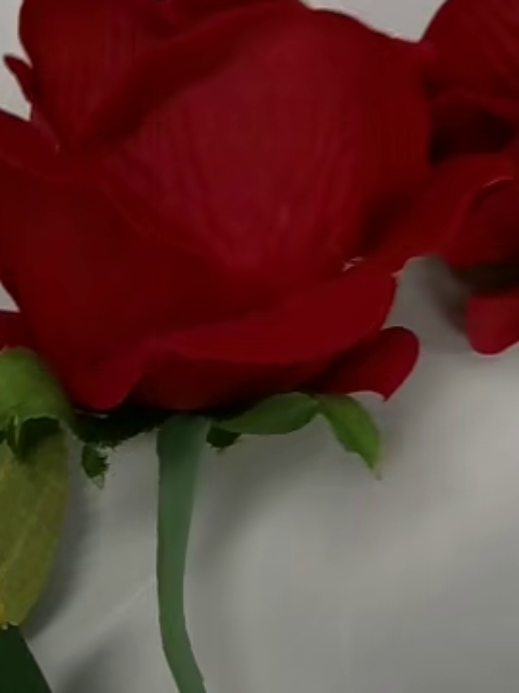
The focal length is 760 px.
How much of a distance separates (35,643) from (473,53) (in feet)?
0.43

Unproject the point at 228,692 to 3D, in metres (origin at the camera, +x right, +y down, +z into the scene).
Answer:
(-0.006, 0.069, 0.147)

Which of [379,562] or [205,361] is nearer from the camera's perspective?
[205,361]

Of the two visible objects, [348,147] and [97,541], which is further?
[97,541]

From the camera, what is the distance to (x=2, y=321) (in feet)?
0.43

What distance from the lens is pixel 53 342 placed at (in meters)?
0.11

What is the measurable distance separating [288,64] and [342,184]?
0.054 feet

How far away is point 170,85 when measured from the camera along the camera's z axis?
0.09 meters

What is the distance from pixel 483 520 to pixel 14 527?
9.9 cm

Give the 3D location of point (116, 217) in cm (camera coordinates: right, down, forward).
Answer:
(-1.7, -1.6, 9.3)

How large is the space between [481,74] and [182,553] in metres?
0.10

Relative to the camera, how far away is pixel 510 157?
0.12 meters

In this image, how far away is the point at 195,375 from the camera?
0.10 metres

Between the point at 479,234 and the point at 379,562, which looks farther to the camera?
the point at 379,562

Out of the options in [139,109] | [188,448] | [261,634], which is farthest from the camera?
[261,634]

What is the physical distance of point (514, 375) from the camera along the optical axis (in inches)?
6.84

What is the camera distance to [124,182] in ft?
0.31

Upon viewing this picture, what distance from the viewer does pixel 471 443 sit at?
16.8 cm

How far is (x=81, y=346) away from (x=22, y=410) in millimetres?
12

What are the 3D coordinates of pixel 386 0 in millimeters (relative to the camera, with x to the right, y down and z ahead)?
(31, -83, 184)

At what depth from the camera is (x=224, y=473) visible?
0.509ft

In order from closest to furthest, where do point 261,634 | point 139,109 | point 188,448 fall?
point 139,109 < point 188,448 < point 261,634
